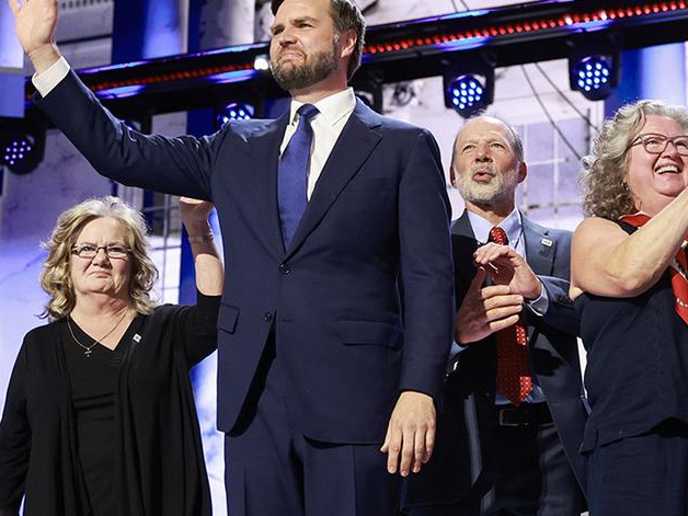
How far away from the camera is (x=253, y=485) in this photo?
7.40 feet

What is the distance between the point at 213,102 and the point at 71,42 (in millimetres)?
1001

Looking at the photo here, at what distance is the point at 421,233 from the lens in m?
2.35

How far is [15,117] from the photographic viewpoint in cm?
633

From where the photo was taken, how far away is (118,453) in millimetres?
3081

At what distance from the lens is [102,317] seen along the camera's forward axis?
3.37 meters

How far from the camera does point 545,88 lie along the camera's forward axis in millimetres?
5710

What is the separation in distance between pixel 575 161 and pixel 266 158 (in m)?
3.33

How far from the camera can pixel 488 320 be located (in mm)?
2718

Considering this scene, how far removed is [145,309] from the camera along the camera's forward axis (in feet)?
11.1

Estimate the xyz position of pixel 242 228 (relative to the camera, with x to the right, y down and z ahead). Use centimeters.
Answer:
(-19, -6, 239)

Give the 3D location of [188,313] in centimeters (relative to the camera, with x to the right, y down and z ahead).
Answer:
(-41, 15, 332)

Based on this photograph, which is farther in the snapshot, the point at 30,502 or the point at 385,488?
the point at 30,502

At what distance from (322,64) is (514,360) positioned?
3.04 ft

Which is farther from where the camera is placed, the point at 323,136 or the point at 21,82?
the point at 21,82

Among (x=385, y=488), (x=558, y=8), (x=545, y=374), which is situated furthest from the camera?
(x=558, y=8)

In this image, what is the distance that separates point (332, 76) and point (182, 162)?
0.35 meters

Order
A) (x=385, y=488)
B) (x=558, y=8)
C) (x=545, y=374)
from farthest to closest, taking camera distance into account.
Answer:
(x=558, y=8) → (x=545, y=374) → (x=385, y=488)

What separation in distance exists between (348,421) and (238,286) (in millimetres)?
333

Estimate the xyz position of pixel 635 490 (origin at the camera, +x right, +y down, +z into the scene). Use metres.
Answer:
(0.53, 0.42, 2.32)

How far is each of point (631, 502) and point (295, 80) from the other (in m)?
1.01

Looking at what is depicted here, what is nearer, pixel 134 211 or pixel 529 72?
pixel 134 211

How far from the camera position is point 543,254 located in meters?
3.23
